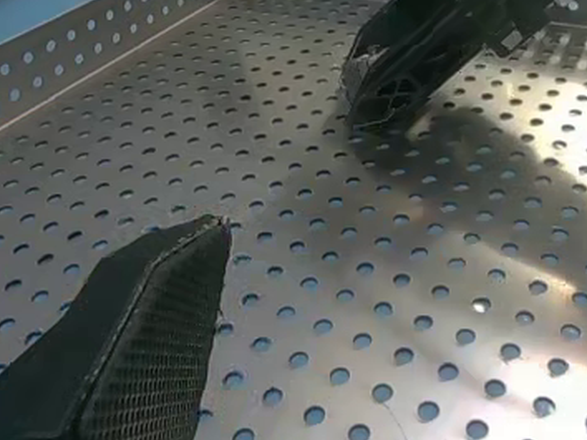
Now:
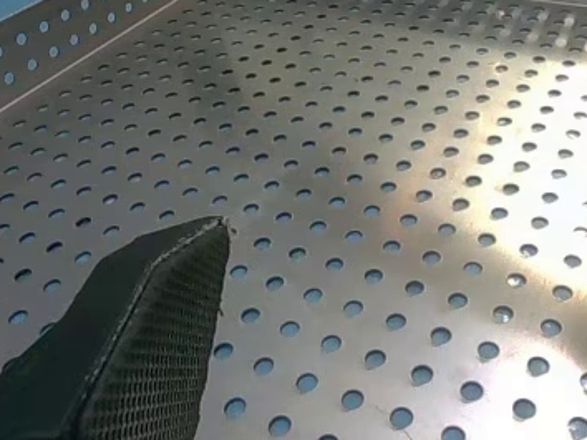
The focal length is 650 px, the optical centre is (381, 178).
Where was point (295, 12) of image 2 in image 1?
[306, 27]
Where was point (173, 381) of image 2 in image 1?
on the gripper
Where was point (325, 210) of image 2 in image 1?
[327, 208]
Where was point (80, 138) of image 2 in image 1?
[101, 139]
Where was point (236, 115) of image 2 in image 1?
[246, 121]
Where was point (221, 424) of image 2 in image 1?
[220, 395]
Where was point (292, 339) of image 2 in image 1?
[288, 322]
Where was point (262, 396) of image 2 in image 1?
[259, 372]
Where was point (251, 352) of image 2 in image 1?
[250, 333]
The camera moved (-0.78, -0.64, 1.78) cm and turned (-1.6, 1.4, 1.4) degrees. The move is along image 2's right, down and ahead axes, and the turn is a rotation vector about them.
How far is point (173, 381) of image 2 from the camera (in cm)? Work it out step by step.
Match in image 1: it moves with the camera, so can't triangulate
Depth ≈ 7.7 cm
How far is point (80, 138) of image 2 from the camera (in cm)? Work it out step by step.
Match in image 1: (101, 139)
Lens distortion: small
Without the rotation = (101, 139) rotated by (1.6, -1.4, -1.4) degrees = (80, 127)
Parallax in y = 127 − 138 = -11 px
Pixels from centre = 127 − 178 = -51 px
Depth = (focal length × move down − pixels from centre × move ahead) ÷ parallax = (650 × (-0.64) − (-51) × 1.78) ÷ (-11) = (-416 − (-90.78)) ÷ (-11) = -325.22 ÷ (-11) = 29.6 cm
